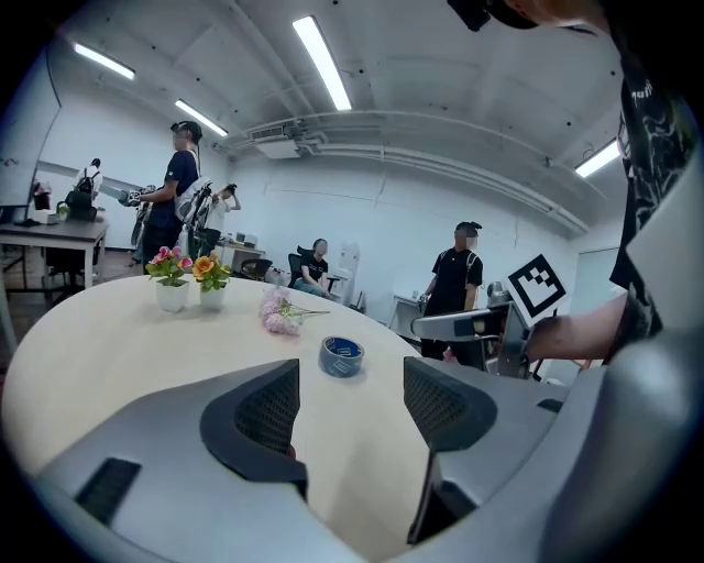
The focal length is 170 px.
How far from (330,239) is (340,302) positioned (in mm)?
1195

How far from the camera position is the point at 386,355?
435 mm

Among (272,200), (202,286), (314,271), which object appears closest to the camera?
(202,286)

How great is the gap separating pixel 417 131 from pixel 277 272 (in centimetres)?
355.1

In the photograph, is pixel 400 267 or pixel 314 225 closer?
pixel 400 267

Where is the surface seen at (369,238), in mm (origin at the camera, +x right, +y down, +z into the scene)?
(310, -750, 2829)

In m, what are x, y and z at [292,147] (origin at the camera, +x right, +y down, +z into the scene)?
(-1.209, -2.735, 2.771)

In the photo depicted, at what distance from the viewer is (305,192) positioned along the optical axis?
10.443 feet

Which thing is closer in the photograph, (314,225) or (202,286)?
(202,286)

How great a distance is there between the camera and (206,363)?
21.0cm

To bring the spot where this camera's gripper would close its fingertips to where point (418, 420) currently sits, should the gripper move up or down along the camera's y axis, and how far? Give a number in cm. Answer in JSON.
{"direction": "down", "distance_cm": 2.4}

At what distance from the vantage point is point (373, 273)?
2.797 metres

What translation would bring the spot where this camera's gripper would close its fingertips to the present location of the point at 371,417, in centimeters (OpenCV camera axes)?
(2.3, 15.9, 10.6)

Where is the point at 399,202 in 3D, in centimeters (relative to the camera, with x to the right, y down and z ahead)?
(85.4, -137.7, 270.7)

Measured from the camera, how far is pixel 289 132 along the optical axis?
247.1 centimetres

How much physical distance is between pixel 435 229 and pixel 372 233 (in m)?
1.070

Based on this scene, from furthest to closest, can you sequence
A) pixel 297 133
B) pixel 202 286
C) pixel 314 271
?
pixel 297 133, pixel 314 271, pixel 202 286

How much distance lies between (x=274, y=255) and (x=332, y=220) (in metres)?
1.452

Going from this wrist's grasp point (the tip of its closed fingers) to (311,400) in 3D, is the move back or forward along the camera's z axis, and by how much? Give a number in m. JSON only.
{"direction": "forward", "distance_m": 0.113}

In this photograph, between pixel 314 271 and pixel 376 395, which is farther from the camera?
pixel 314 271

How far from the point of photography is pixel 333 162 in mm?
3038

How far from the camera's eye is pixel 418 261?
2.613 m

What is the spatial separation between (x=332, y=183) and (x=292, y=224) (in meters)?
1.184

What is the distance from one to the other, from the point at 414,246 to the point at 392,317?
3.970 ft

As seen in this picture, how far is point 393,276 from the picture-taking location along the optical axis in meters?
2.712

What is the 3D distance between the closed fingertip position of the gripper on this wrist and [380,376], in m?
0.277

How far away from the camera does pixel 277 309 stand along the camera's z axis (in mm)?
416
